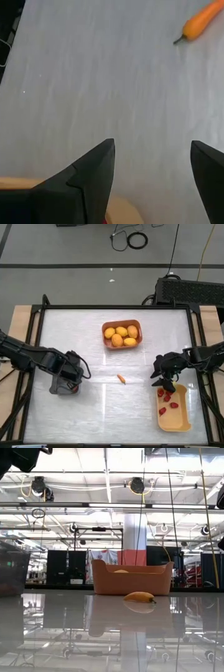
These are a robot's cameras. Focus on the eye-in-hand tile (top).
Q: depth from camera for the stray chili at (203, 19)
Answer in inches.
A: 7.3 in.
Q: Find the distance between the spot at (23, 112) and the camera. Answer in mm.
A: 283 mm.
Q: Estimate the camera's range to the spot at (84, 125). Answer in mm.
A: 226 mm.
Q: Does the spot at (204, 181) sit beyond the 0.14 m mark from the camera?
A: Nope.
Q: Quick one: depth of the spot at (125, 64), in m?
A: 0.228 m.
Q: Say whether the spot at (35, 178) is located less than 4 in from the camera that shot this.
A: Nope.
